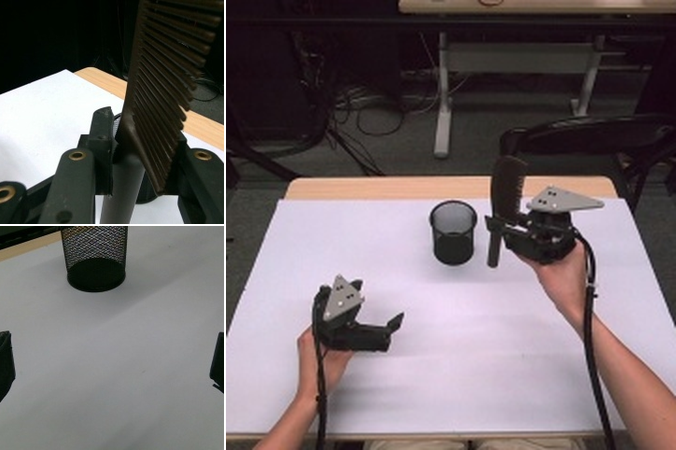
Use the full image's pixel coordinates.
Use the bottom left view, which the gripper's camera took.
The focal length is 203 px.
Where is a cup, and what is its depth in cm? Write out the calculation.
Location: (94, 256)
Opposite edges: (65, 259), (125, 259)
Apparent size = 125 - 65 = 60 px
Physical size ≈ 7.5 cm
Depth = focal length · physical size / apparent size = 203 · 7.5 / 60 = 25.4 cm
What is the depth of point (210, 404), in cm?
16.0
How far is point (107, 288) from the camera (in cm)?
26.6
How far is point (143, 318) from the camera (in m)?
0.229
